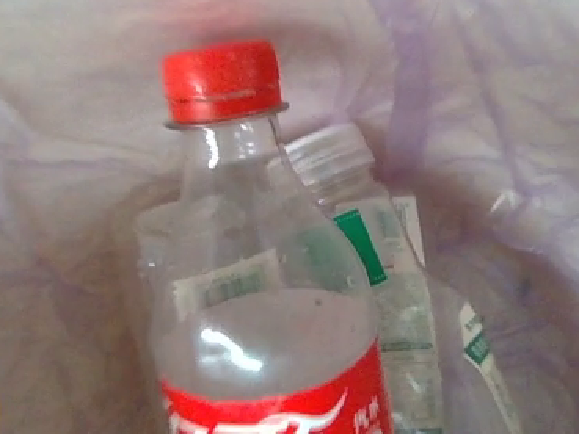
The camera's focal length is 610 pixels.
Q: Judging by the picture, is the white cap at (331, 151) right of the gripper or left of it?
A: Right.
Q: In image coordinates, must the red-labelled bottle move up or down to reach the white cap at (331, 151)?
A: Up.
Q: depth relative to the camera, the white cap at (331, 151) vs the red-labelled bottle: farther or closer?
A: Farther.
